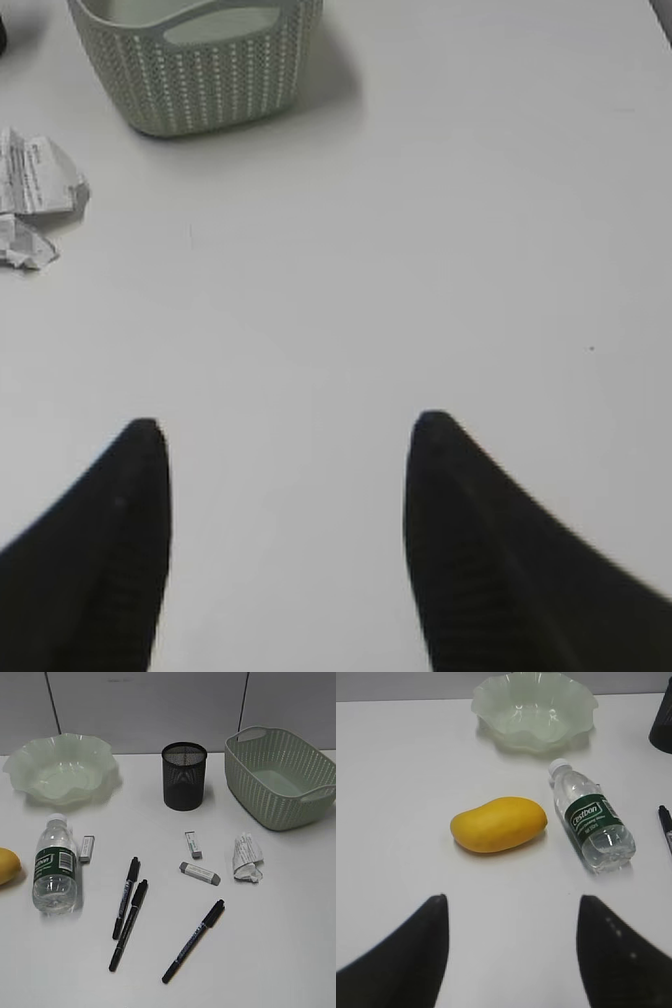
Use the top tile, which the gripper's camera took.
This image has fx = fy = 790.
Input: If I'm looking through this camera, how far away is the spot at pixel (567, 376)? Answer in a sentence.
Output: It's about 40.3cm away.
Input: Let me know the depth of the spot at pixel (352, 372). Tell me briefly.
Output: Looks like 39.9cm.
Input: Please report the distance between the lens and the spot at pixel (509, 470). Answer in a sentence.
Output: The spot at pixel (509, 470) sits about 37.2cm away.
